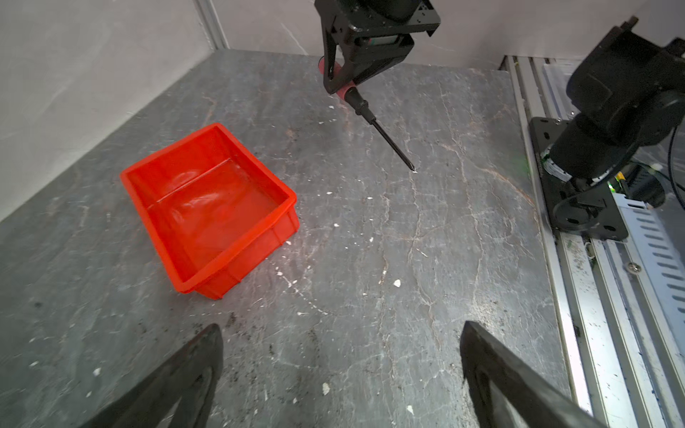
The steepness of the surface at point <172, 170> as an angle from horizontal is 90°.
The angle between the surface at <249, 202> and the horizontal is 3°.
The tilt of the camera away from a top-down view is 36°.
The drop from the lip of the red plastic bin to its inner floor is 6.0 centimeters.
